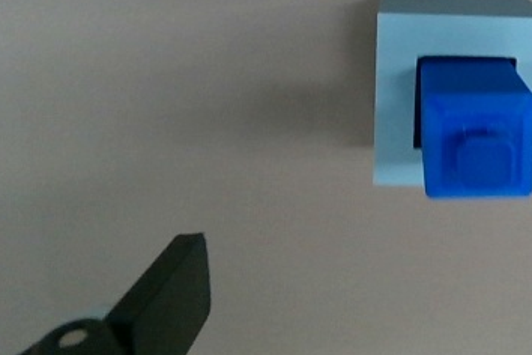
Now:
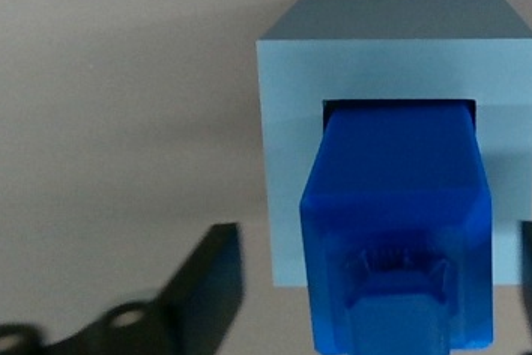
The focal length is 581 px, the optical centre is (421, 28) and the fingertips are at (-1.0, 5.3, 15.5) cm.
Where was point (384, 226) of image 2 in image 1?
[476, 112]
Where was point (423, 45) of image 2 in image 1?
[484, 21]
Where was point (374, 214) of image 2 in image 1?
[471, 107]
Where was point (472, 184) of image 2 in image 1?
[527, 93]
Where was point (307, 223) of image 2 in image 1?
[430, 112]
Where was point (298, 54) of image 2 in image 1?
[404, 24]
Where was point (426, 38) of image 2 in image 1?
[487, 15]
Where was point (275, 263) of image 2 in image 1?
[377, 168]
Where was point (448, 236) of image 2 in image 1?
[512, 123]
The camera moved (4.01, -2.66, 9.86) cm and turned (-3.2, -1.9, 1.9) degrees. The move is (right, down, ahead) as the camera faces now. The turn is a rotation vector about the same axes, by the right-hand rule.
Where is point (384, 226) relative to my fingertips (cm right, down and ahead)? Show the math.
In image 1: (476, 112)
Lens distortion: small
Without the rotation = (476, 112) rotated by (3.2, 1.9, -1.9) degrees = (497, 77)
Shift in y = 77 - 226 = -149 px
Pixels from centre = 77 - 28 = 49 px
Depth = (focal length × move down - pixels from centre × move ahead) / shift = (581 × (-2.66) - 49 × 9.86) / (-149) = (-1545.46 - 483.14) / (-149) = -2028.6 / (-149) = 13.6 cm
Right of the camera = (x - centre x) × depth / focal length = (384 - 421) × 13.6 / 581 = -0.9 cm
Down from the camera = (y - centre y) × depth / focal length = (226 - 28) × 13.6 / 581 = 4.6 cm
Offset = (right, down, depth) - fingertips = (-0.9, 4.6, 13.6) - (-1.0, 5.3, 15.5) = (0.1, -0.7, -1.9) cm
Between the fingers? yes
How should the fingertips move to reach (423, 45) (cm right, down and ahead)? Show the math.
In image 1: (484, 21)
Lens distortion: small
Without the rotation = (484, 21) rotated by (3.2, 1.9, -1.9) degrees = (503, -14)
Shift in x = 503 - 423 = 80 px
Pixels from centre = 503 - 421 = 82 px
Depth = (focal length × move right - pixels from centre × move ahead) / shift = (581 × 4.01 - 82 × 9.86) / 80 = (2329.81 - 808.52) / 80 = 1521.29 / 80 = 19.0 cm
Right of the camera = (x - centre x) × depth / focal length = (423 - 421) × 19.0 / 581 = 0.1 cm
Down from the camera = (y - centre y) × depth / focal length = (45 - 28) × 19.0 / 581 = 0.6 cm
Offset = (right, down, depth) - fingertips = (0.1, 0.6, 19.0) - (-1.0, 5.3, 15.5) = (1.1, -4.7, 3.5) cm
Between the fingers? no
